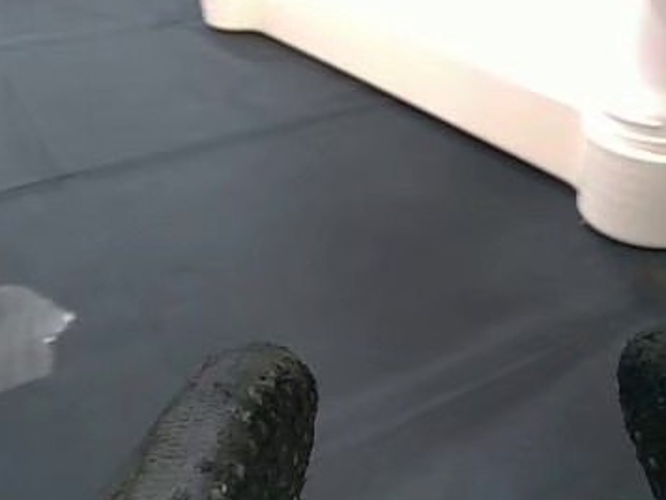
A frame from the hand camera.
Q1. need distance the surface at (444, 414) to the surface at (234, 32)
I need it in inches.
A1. Estimated: 13.2 inches.

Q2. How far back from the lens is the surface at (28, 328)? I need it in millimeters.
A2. Maybe 240 millimeters.

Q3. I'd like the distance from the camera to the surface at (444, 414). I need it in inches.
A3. The depth is 7.9 inches.

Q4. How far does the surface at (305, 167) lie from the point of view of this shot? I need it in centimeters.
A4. The surface at (305, 167) sits about 32.5 centimeters away.

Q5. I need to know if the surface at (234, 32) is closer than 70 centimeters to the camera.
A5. yep

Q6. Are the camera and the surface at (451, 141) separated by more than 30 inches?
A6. nope

